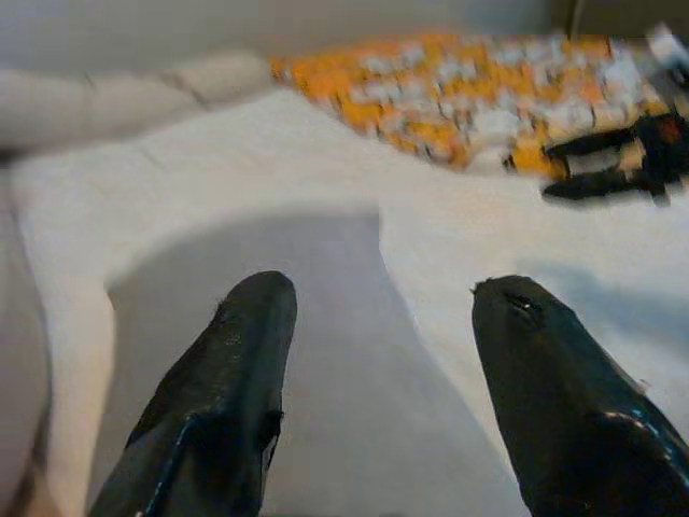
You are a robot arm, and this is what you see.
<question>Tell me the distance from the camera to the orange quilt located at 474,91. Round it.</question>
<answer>1.03m</answer>
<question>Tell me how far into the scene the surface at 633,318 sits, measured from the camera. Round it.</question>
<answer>0.46m</answer>
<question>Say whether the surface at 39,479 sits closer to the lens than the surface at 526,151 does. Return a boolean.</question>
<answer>true</answer>
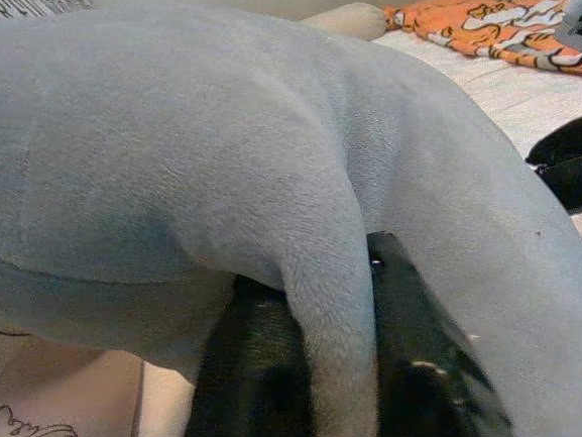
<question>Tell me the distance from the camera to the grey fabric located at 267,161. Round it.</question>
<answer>0.07m</answer>
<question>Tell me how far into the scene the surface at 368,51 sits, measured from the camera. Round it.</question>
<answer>0.15m</answer>
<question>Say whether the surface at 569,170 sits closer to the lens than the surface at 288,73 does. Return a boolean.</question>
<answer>false</answer>
